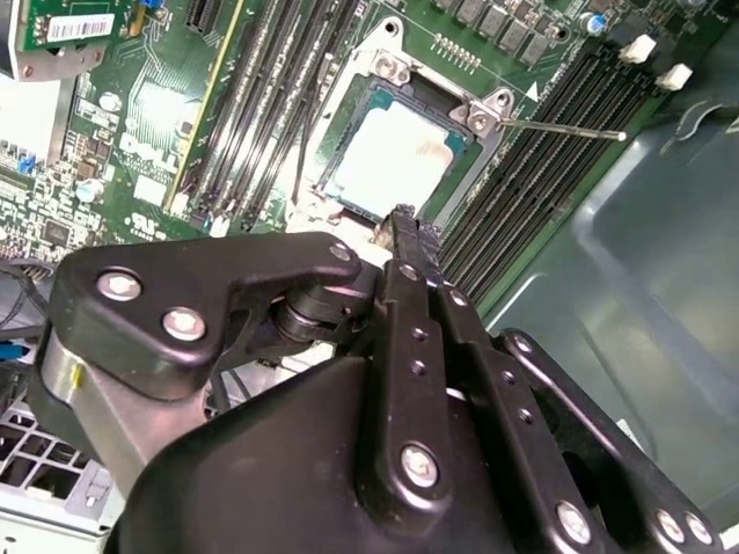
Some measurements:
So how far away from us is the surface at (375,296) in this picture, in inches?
About 4.4 in from the camera.
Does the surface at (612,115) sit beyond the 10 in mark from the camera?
no
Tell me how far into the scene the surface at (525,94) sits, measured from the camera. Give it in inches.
7.7 in.
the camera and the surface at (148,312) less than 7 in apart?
yes
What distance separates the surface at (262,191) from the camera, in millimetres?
Looks like 217 mm.
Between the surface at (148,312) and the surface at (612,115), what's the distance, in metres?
Roughly 0.205 m.
